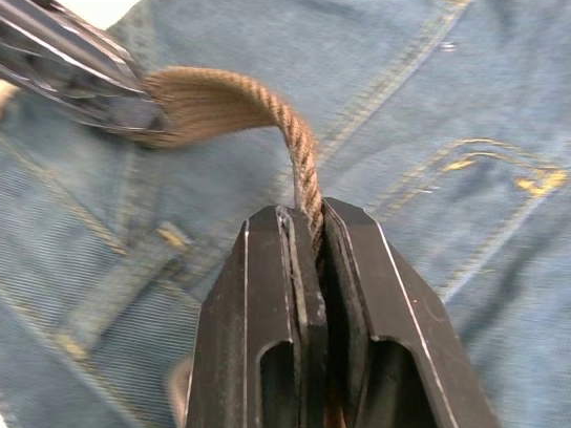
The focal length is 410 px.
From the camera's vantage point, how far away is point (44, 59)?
0.420ft

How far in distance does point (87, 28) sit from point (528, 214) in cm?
17.4

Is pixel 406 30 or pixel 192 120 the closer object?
pixel 192 120

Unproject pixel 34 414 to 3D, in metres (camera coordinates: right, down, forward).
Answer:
(-0.084, 0.067, 0.132)

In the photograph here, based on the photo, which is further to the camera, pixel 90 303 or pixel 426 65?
pixel 426 65

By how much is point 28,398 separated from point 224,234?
0.088 meters

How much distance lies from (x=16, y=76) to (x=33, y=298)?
3.15 inches

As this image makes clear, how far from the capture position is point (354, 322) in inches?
2.39

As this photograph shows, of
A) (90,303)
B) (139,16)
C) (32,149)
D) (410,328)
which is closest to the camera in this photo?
(410,328)

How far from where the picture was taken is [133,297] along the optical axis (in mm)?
149

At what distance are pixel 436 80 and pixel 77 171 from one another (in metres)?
0.175

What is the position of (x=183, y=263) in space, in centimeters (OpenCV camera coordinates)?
(-3.9, 1.9, 15.5)

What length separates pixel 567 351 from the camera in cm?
13.7

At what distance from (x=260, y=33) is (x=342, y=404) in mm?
211

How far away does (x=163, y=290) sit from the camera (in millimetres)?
150

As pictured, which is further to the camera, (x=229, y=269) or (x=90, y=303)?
(x=90, y=303)

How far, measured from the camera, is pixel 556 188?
17.0cm

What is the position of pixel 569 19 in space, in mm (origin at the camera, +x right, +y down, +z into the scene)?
(150, -103, 221)

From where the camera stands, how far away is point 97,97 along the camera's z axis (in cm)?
14.6

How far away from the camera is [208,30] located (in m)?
0.231

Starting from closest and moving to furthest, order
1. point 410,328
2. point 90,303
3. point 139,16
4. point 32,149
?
point 410,328
point 90,303
point 32,149
point 139,16

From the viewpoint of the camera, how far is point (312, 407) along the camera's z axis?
0.065 meters
